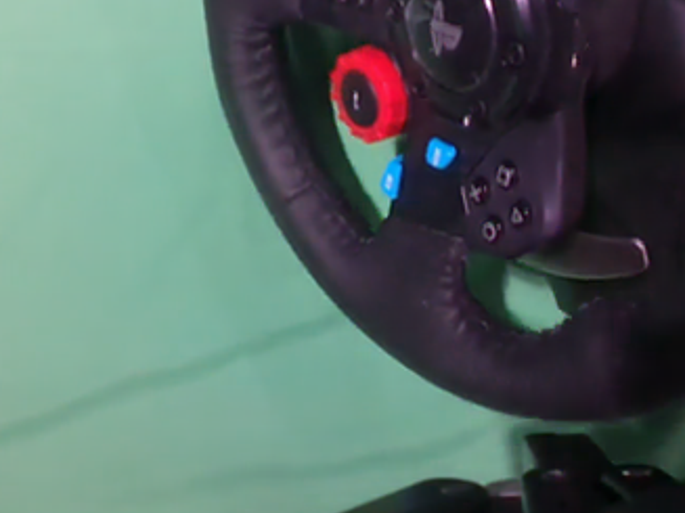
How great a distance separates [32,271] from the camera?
1.669 feet

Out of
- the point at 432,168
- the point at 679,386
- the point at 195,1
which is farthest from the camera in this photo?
the point at 195,1

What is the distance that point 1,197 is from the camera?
506 millimetres

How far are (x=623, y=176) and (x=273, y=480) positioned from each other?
257 mm

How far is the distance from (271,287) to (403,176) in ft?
0.51

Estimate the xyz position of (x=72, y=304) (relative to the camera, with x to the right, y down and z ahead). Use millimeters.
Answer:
(-141, 25, 509)

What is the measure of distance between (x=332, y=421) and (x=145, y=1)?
23.6cm

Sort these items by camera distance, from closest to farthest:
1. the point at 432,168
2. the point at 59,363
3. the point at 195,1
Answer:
the point at 432,168 → the point at 195,1 → the point at 59,363

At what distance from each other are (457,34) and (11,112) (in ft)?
0.93

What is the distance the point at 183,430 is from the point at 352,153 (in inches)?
6.80

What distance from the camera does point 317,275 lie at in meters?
0.40

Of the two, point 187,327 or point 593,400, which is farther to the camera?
point 187,327

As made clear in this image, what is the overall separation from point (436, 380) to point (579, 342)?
72mm

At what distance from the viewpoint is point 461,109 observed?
32.3 cm

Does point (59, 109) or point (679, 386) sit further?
point (59, 109)

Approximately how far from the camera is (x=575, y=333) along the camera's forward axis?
31.2 centimetres

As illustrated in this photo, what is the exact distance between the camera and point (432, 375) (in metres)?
0.36

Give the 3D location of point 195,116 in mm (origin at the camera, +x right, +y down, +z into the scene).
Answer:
(-75, -72, 489)

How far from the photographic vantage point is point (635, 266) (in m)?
0.34

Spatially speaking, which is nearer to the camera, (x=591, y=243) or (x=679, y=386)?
(x=679, y=386)

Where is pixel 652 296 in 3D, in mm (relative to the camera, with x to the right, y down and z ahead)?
(93, 12, 280)

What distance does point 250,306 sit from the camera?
0.50 meters

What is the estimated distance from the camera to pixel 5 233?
0.51m
